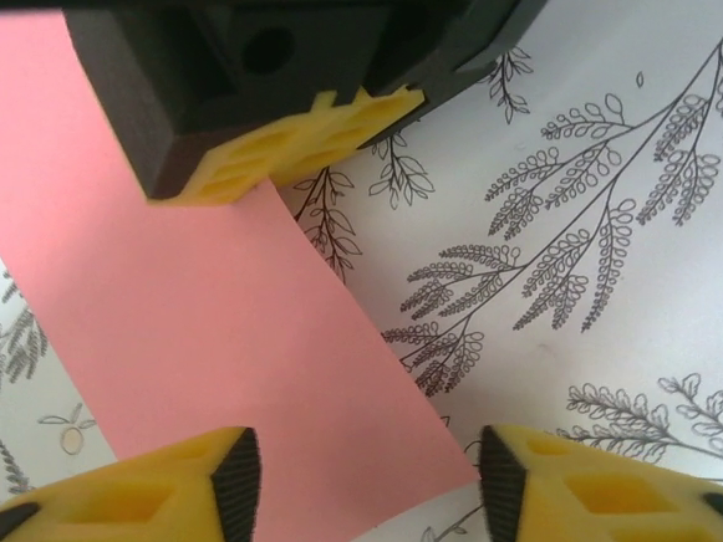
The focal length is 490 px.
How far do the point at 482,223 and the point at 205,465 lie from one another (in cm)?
7.5

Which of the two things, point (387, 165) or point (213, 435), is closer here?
point (213, 435)

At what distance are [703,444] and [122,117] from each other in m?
0.123

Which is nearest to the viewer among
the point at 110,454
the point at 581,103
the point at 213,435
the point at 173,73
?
the point at 173,73

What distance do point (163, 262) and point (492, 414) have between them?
9.3 cm

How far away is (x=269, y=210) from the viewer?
12.1 cm

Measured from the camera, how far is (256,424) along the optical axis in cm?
12.4

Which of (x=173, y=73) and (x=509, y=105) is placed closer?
(x=173, y=73)

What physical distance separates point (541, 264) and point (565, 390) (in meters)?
0.028

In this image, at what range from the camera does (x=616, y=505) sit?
0.070 metres

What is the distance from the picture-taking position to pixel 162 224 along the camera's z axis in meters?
0.132

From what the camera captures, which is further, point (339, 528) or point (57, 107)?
point (57, 107)

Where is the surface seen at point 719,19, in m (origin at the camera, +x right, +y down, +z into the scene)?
(0.072, -0.051, 0.097)

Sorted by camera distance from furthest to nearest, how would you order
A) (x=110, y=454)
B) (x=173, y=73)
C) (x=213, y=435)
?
(x=110, y=454)
(x=213, y=435)
(x=173, y=73)

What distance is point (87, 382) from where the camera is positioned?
14.0 cm

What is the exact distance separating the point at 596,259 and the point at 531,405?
0.035m

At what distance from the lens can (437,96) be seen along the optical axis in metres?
0.092

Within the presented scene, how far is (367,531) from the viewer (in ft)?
0.380

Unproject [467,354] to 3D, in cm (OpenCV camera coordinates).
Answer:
(2.4, 1.9, 11.1)

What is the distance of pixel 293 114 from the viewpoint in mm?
67

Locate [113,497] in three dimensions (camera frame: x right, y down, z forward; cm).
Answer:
(-3.6, 3.3, 6.9)

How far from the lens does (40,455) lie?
149 millimetres
